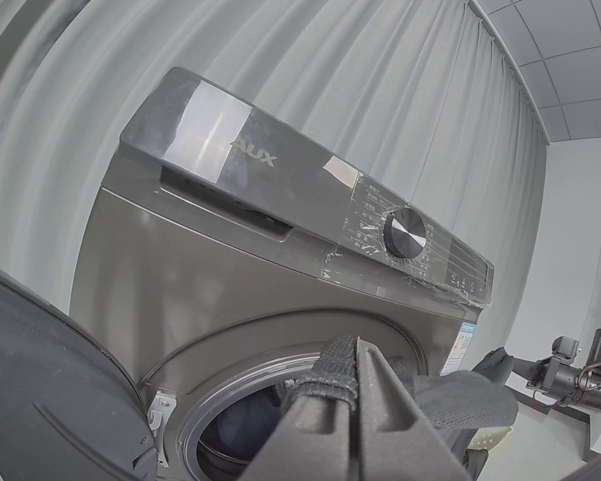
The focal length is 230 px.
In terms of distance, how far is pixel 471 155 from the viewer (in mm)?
1053

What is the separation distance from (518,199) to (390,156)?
1513 mm

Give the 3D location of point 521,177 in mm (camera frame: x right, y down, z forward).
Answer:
(1867, -524, 1361)

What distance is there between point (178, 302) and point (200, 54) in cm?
77.2

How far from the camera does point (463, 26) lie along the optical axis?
949mm

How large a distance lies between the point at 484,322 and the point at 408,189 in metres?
1.315

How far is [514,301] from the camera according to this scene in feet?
5.043

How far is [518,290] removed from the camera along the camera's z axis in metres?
1.541

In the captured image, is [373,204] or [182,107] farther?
[373,204]

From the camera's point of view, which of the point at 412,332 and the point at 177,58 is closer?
the point at 412,332

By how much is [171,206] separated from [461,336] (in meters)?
0.469

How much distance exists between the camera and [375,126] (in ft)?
2.693

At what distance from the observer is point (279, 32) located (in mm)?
647

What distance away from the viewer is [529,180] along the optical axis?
144.9 centimetres

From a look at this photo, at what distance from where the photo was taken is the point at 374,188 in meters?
0.242

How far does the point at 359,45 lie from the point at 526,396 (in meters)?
2.919

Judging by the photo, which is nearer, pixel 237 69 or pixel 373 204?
pixel 373 204

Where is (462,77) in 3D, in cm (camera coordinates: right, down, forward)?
(95.7, -101.0, 98.0)

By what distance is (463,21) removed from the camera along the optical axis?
3.107 feet

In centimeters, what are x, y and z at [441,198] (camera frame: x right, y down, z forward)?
(69.2, -20.5, 99.4)

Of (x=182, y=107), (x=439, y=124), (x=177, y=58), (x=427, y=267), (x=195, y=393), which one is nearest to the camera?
(x=182, y=107)

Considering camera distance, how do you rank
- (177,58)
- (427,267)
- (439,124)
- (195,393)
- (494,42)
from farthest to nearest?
1. (494,42)
2. (439,124)
3. (177,58)
4. (427,267)
5. (195,393)

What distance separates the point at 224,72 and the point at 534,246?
9.465 feet
